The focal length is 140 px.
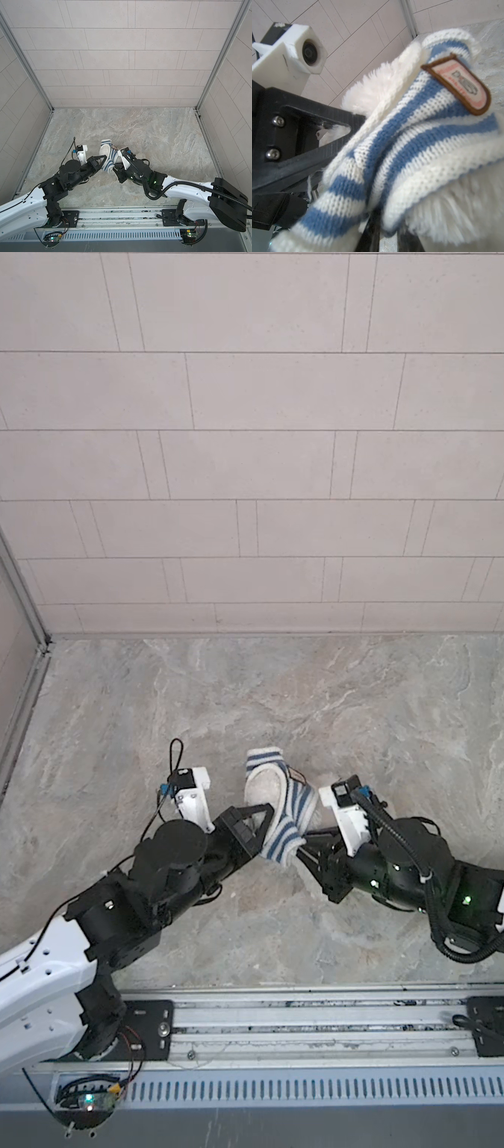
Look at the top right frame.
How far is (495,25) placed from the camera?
0.420m

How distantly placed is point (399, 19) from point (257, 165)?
0.783m

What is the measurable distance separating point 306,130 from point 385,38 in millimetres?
676

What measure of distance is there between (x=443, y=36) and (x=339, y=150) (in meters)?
0.089

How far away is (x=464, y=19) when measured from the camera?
0.527 metres

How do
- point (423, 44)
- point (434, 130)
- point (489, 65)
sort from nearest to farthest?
point (434, 130), point (423, 44), point (489, 65)

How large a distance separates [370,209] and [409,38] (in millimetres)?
825

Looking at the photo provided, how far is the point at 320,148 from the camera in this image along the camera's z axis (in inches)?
3.62

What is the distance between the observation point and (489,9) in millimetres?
460

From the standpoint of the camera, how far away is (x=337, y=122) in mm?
100

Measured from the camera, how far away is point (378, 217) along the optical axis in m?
0.075

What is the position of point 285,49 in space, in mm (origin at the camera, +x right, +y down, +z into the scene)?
(-82, -63, 136)

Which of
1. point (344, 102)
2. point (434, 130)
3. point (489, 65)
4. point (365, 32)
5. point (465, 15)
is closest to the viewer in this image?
point (434, 130)

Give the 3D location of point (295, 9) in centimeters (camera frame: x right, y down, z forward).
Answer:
(-26.2, -34.9, 49.8)

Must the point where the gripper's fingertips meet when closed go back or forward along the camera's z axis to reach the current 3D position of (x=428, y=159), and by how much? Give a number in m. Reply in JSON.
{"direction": "back", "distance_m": 0.039}

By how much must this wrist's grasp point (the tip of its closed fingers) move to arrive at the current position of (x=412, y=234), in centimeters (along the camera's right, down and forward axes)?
(1.2, -0.9, -2.7)

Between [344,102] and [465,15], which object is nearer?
[344,102]

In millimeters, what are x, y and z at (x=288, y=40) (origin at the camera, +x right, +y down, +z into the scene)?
(-78, -70, 134)

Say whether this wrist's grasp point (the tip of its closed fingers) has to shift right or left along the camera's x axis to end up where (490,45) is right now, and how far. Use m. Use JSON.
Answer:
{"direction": "right", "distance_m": 0.299}

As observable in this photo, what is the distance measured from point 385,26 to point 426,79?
715mm

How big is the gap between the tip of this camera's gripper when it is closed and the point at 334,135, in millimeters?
64

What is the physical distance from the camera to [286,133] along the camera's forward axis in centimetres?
10.3

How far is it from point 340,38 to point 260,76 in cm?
53.8

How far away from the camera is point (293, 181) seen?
0.309 ft

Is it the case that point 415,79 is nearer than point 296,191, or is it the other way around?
point 415,79

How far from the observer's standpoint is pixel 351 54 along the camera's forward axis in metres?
0.618

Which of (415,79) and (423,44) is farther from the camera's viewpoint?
(423,44)
